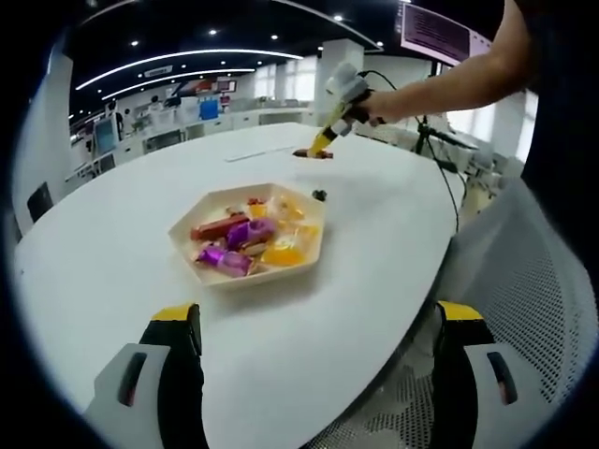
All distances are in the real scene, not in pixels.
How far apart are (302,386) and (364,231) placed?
23.2 centimetres

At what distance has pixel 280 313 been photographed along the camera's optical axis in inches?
7.01

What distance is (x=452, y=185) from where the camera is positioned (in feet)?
1.727

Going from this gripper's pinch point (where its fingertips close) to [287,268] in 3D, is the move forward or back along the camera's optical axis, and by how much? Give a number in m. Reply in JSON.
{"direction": "forward", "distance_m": 0.065}

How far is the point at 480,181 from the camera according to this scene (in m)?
2.783

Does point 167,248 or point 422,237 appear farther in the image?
point 422,237

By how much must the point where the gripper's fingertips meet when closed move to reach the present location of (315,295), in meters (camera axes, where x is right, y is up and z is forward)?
(0.006, -0.026, 0.076)

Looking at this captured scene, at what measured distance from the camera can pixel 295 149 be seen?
2.199 ft

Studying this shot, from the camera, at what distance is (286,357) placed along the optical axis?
0.140 metres

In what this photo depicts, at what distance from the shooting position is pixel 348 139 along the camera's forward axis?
88.7cm

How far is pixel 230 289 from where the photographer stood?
19.3 centimetres

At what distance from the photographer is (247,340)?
15.0 centimetres

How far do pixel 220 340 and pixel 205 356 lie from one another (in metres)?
0.024

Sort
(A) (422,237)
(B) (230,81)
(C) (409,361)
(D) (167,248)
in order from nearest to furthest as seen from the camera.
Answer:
(C) (409,361), (D) (167,248), (A) (422,237), (B) (230,81)

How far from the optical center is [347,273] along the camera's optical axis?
0.227 m

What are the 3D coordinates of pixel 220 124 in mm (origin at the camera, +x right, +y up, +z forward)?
(-1156, 1225, 2066)

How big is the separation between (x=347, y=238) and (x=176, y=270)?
239 mm

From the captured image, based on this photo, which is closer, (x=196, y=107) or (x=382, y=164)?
(x=382, y=164)

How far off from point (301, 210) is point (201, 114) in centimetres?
250.5

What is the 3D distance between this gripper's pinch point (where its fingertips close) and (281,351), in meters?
0.070

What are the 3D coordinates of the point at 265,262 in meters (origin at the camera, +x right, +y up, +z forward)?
(-0.054, -0.045, 0.218)

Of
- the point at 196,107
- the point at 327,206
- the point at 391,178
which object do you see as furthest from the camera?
the point at 196,107

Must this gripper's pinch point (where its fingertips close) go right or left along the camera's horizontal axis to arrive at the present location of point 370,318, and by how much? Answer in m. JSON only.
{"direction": "right", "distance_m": 0.061}

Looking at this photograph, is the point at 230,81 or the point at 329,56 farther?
the point at 230,81

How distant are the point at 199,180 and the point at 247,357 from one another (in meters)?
0.431

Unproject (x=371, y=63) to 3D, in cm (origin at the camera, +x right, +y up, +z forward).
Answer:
(143.5, 393.2, 353.5)

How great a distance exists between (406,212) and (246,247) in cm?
29.5
